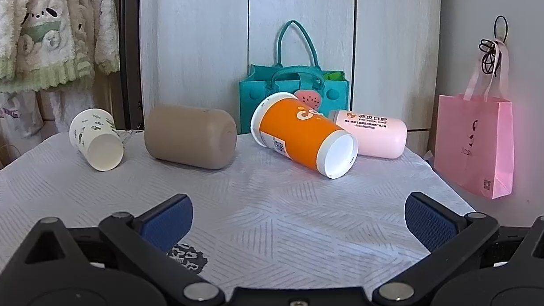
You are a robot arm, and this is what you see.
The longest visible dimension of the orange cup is 6 inches.
